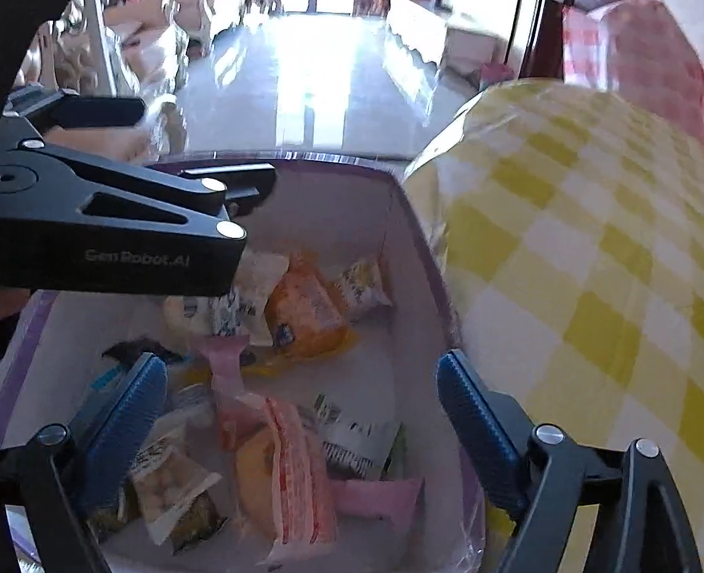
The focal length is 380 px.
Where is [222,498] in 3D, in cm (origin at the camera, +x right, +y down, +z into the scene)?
(-8.3, 14.6, 21.8)

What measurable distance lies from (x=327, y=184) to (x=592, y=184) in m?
0.282

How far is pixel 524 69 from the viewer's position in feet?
7.455

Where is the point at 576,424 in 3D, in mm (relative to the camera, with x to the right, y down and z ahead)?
(122, 75, 168)

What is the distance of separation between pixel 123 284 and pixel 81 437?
0.132 ft

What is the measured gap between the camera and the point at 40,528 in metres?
0.037

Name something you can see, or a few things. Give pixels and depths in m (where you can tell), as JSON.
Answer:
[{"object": "yellow checked cloth", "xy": [609, 291], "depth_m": 0.234}, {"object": "orange packet", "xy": [304, 311], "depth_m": 0.304}, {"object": "pink checked bag", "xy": [646, 50]}, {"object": "pink-striped packet", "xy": [295, 469], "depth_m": 0.201}]

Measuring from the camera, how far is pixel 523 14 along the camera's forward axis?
2079mm

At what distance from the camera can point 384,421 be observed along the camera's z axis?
11.33 inches

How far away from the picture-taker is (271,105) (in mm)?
2082

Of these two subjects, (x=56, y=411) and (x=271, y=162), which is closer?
(x=56, y=411)

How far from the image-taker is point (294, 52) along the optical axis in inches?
113.10

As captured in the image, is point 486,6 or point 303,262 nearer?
point 303,262

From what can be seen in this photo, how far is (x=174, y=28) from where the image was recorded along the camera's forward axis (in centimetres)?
184.8

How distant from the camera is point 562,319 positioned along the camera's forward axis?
0.700 ft

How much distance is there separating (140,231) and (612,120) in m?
0.741

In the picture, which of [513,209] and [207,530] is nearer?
[207,530]

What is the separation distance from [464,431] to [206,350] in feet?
0.734
